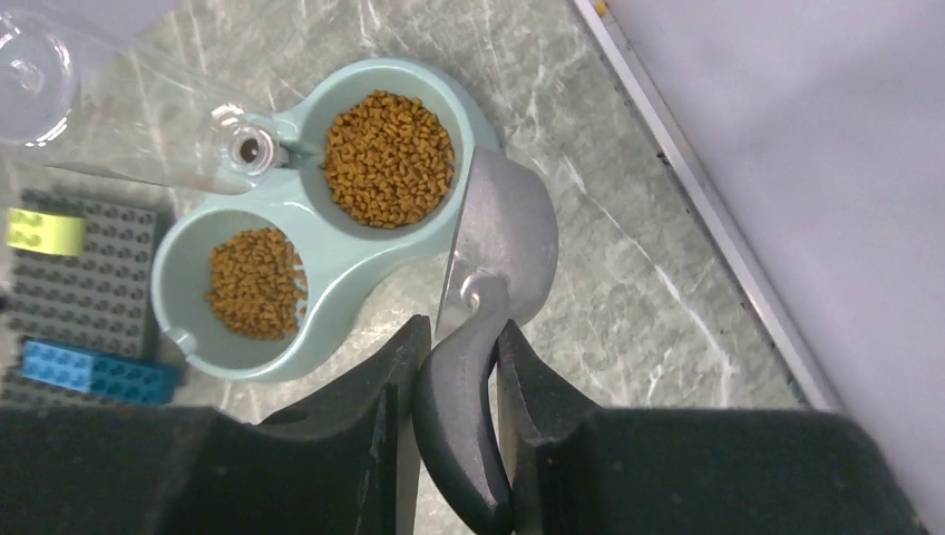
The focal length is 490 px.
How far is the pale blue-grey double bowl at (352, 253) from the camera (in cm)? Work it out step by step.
Physical size ≈ 29.5 cm
Opposite edges: (179, 346), (464, 89)
Size in the image = √((464 − 179)² + (346 − 89)²) = 384 px
Depth = focal length × physical size / size in the image = 490 × 29.5 / 384 = 37.6 cm
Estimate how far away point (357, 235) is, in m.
0.349
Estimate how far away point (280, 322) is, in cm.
39.9
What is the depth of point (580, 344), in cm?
38.4
